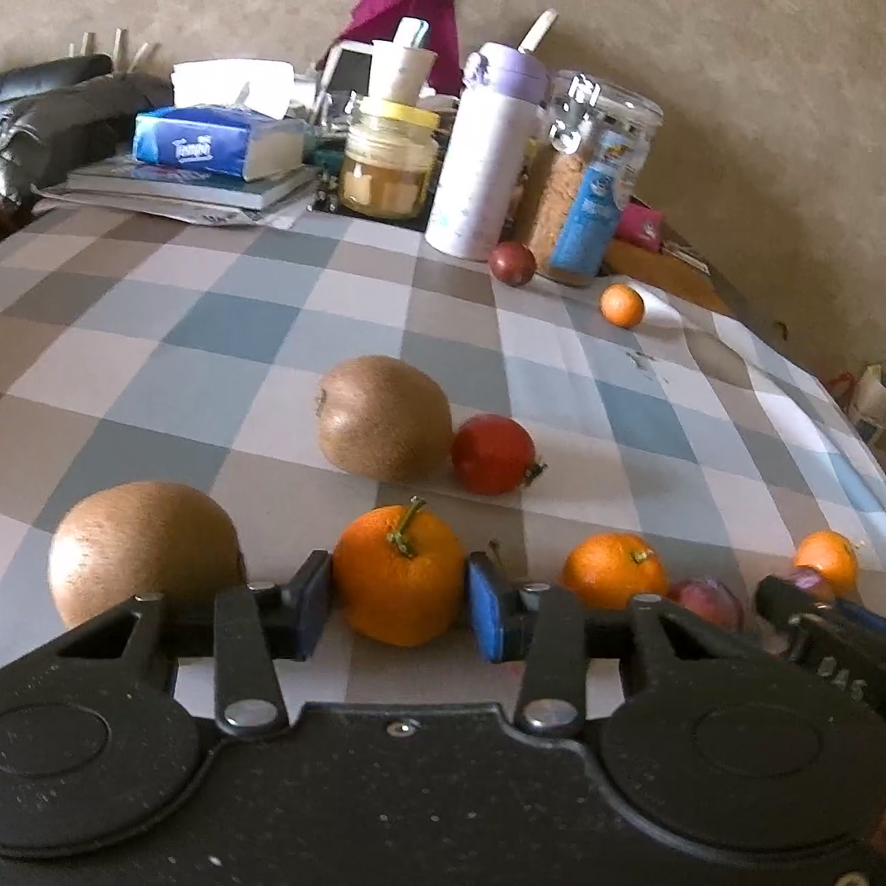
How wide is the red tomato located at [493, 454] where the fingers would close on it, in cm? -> Close to 3.6 cm.
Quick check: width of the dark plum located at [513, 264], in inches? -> The dark plum located at [513, 264]: about 1.5 in.
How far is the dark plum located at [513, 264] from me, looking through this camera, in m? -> Estimated at 0.379 m.
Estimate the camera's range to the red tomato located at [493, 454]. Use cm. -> Estimated at 20.3 cm.
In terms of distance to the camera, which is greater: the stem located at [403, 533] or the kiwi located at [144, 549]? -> The farther one is the stem.
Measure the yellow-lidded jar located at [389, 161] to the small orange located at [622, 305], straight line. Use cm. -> About 24.3 cm.
